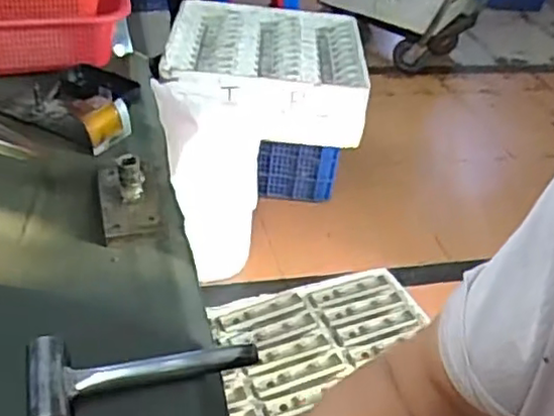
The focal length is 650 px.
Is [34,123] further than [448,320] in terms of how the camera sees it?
Yes

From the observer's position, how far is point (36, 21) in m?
0.832

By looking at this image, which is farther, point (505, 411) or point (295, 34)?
point (295, 34)

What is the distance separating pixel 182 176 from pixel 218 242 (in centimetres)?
21.6

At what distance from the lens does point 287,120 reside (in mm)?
1669

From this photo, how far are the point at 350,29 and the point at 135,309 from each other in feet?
5.498

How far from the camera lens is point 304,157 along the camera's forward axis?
6.249 ft

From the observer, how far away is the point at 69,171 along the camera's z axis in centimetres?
73.2

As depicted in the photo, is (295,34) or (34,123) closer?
(34,123)

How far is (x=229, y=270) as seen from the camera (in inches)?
65.15

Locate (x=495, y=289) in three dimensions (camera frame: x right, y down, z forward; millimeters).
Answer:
(116, 43, 349)

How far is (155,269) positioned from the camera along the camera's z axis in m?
0.621

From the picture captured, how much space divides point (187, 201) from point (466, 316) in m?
1.207

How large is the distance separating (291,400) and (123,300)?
48.1 cm

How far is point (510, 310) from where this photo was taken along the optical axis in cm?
33.7

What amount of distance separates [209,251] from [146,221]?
0.965 meters

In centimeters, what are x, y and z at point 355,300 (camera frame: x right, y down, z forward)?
(14.1, 16.6, 117.3)

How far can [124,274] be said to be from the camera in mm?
611

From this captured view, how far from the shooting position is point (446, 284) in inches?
70.21

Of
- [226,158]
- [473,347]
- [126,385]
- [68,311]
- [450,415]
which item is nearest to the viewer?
[473,347]

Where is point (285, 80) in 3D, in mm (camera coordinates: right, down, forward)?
(20, -335, 1723)

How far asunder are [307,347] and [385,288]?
21.3cm

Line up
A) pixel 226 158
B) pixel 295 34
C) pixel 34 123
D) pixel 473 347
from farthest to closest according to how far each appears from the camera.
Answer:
pixel 295 34, pixel 226 158, pixel 34 123, pixel 473 347
